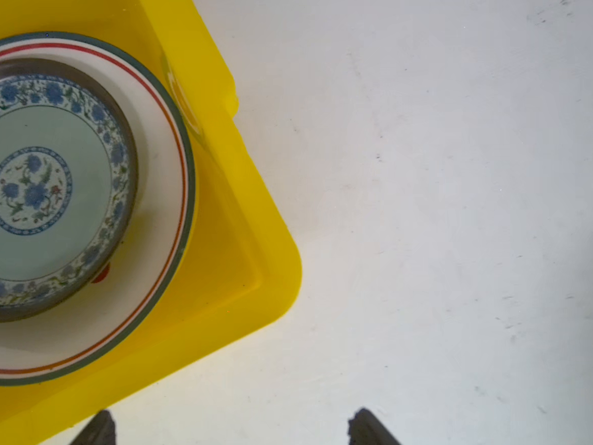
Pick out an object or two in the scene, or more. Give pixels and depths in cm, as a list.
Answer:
- white plate [153, 228]: 18.7 cm

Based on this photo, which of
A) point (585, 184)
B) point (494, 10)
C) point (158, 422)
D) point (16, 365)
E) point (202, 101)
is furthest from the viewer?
point (494, 10)

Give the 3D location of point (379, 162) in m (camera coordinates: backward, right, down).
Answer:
(-0.237, 0.050, -0.036)

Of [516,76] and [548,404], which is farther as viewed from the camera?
[516,76]

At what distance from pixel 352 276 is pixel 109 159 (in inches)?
6.45

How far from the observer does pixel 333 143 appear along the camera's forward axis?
237 millimetres

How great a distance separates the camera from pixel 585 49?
0.27m

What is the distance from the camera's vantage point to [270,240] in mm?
123

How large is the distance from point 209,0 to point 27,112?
15.0 centimetres

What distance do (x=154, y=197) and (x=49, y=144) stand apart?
8.0 cm

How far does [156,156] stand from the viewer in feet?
0.63

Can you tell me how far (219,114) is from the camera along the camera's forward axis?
5.15 inches

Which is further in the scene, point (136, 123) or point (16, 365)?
point (136, 123)

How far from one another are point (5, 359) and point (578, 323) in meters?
0.32

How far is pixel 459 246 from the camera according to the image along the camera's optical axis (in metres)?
0.23

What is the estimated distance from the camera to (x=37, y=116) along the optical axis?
0.639 ft

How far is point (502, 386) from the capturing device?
0.707 ft

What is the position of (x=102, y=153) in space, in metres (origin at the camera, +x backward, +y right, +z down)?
(-0.194, -0.120, -0.040)
